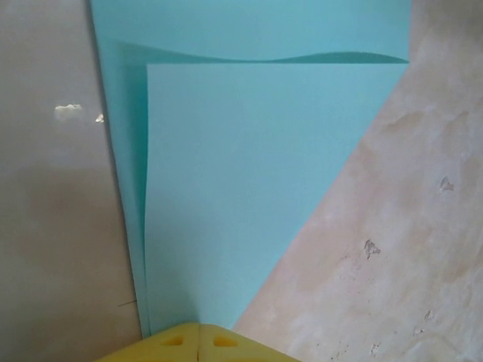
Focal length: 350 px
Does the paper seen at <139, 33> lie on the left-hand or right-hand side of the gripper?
left
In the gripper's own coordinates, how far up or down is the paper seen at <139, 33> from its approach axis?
up by 7.4 cm
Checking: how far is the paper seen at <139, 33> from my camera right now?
6.6 cm
